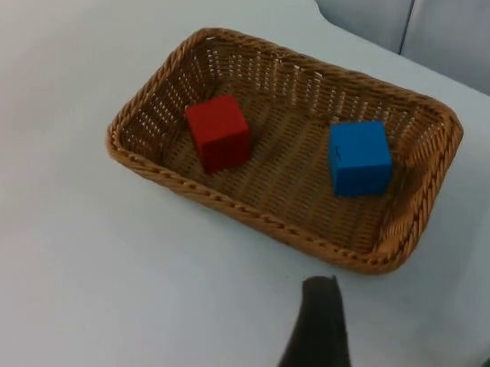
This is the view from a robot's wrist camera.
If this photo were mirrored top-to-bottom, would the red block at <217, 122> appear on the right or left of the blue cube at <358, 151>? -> Left
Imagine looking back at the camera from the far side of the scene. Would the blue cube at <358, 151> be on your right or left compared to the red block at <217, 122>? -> Left
